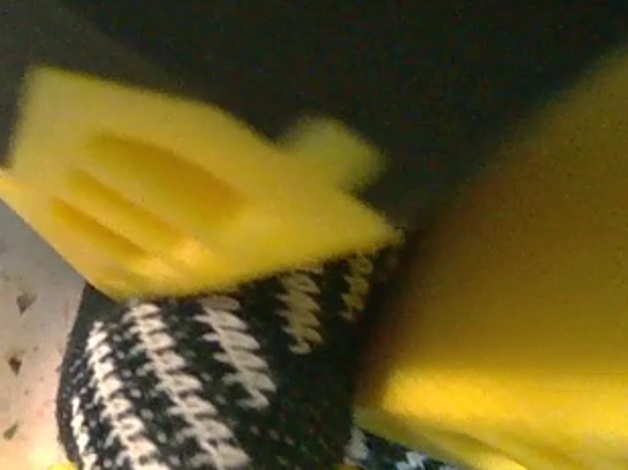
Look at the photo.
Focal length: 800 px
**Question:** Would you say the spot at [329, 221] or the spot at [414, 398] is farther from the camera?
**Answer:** spot at [414, 398]

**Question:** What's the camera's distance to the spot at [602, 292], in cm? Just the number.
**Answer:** 6.5

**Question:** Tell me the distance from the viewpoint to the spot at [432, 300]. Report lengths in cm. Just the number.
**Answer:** 8.2

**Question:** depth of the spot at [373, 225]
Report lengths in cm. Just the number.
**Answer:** 4.2

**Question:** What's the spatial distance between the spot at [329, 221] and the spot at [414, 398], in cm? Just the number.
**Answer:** 3.7

